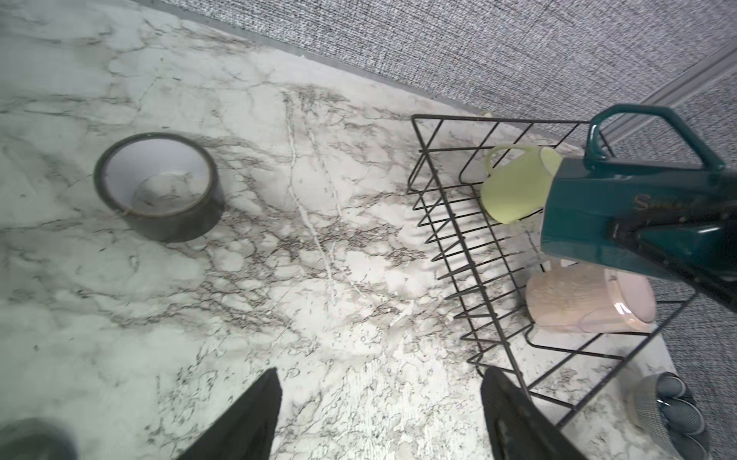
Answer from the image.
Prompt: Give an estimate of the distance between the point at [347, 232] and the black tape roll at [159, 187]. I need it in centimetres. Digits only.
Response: 21.6

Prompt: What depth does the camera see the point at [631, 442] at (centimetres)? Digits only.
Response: 41.2

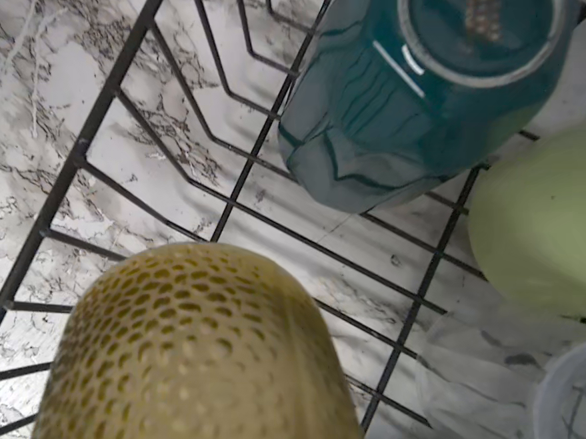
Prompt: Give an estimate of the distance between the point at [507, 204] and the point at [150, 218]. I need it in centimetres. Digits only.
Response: 18.1

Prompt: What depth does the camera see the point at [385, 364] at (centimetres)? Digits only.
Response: 26.8

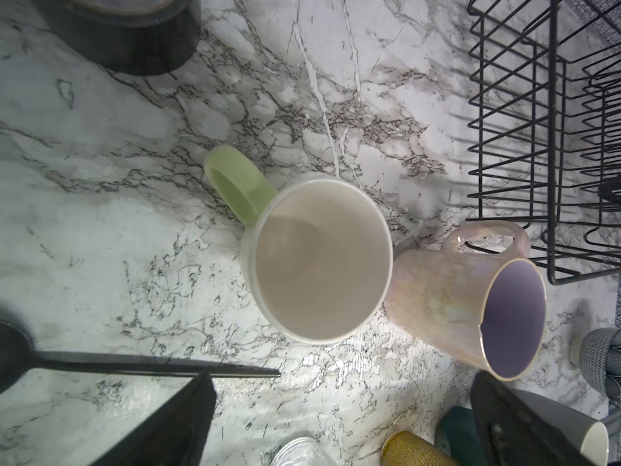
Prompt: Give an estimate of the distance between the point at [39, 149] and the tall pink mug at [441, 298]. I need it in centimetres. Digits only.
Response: 28.5

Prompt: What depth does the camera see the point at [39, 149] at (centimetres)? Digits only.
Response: 18.2

